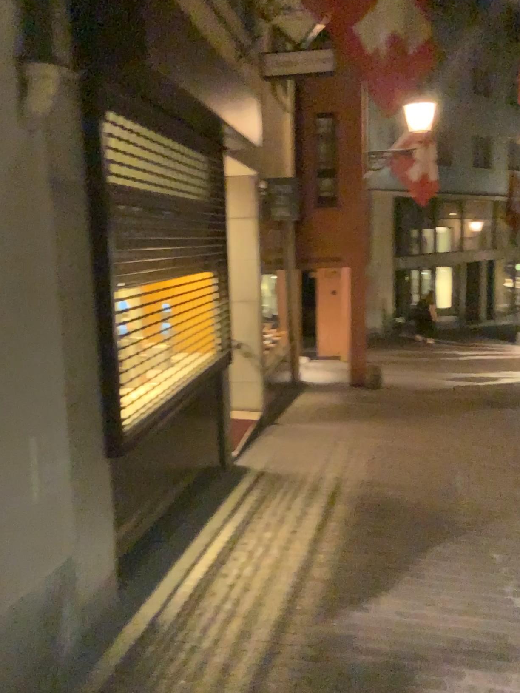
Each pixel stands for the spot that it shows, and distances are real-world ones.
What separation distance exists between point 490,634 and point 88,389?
227 centimetres

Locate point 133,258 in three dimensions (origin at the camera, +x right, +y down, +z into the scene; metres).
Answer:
(-0.71, -0.49, 3.77)

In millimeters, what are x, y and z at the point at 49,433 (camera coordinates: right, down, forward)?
(-884, 369, 2854)

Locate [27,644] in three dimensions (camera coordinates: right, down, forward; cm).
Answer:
(-92, 118, 269)

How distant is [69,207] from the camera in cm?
309

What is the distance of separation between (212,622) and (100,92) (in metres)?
2.65

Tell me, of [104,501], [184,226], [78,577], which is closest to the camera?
[78,577]

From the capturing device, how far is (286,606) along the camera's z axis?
140 inches

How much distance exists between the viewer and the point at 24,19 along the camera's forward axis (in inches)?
103

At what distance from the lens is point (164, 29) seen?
339cm

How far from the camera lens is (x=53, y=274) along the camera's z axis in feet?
9.56

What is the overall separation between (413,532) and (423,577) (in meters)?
0.70

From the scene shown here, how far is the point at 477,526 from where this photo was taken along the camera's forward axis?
482cm

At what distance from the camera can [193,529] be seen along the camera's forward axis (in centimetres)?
461

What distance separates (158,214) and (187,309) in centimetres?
82

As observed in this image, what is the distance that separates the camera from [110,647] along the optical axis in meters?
3.10

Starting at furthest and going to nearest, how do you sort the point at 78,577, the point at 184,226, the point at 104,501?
the point at 184,226 → the point at 104,501 → the point at 78,577

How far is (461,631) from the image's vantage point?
11.0 feet

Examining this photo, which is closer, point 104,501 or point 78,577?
point 78,577

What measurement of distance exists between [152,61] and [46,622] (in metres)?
2.75

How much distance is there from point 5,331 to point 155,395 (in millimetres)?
1740

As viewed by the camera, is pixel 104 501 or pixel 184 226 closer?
pixel 104 501
